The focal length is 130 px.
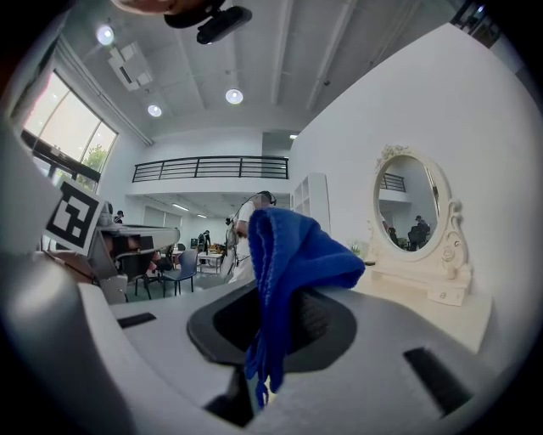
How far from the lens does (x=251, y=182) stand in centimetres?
391.6

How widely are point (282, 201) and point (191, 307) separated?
436.3cm

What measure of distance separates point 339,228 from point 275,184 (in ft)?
9.65

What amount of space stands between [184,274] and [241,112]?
17.816ft

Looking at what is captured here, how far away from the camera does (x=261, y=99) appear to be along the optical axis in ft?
12.70

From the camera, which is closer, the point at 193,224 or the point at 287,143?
the point at 287,143

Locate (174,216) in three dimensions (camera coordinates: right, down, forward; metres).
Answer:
(-5.115, 0.144, 5.719)

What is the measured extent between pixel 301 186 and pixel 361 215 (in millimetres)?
1119

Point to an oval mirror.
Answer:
(409,204)

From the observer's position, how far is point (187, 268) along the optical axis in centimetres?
177.0

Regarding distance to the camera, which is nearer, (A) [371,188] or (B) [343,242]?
(A) [371,188]

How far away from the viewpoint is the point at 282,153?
4496 mm

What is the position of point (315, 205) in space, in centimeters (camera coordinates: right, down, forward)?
(54.1, -10.5, 155.2)

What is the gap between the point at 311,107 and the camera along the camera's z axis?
3.97 m

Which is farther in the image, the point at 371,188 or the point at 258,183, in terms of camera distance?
the point at 258,183

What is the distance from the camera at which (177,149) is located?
3974mm

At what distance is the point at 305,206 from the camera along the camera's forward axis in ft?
6.03

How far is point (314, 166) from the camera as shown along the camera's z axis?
6.632 ft
